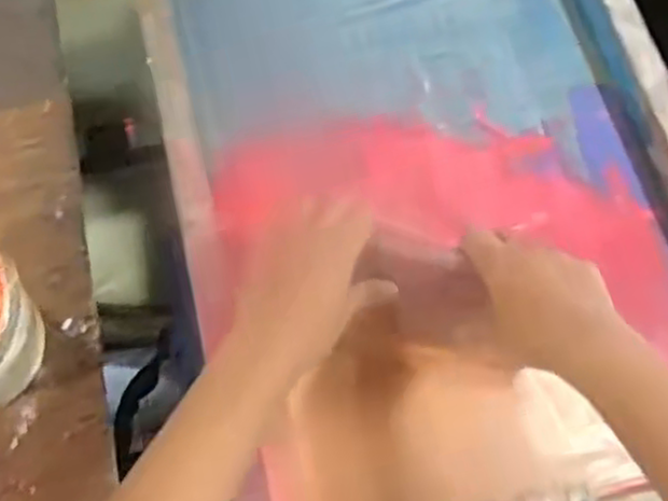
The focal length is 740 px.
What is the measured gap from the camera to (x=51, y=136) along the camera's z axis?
64.3 centimetres

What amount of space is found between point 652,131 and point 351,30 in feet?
0.940

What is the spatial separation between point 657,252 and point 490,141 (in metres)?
0.169

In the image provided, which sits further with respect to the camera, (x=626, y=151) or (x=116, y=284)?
(x=116, y=284)

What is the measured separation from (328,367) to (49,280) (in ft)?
0.774

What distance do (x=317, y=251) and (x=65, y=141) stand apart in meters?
0.299

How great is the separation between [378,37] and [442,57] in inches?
2.53

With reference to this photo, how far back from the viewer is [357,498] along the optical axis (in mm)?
580

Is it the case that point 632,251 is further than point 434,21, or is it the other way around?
point 434,21

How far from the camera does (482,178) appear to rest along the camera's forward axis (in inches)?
26.22

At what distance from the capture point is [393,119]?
673 millimetres

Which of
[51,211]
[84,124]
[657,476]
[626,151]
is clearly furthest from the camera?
[84,124]

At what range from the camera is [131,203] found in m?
1.176

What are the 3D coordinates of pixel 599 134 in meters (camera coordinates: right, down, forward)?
(0.241, -0.107, 0.687)

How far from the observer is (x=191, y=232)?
592mm

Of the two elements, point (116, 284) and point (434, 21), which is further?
point (116, 284)

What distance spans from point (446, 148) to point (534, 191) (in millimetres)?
86

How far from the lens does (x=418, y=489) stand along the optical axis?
579 millimetres

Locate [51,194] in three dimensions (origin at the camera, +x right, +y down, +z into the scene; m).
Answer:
(-0.244, -0.049, 0.625)

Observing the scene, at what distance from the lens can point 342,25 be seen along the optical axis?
2.314ft

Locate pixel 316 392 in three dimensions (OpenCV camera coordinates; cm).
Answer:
(-1.5, 11.0, 59.0)

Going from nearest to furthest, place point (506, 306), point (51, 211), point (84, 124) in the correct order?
point (506, 306)
point (51, 211)
point (84, 124)

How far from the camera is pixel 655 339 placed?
0.634 metres
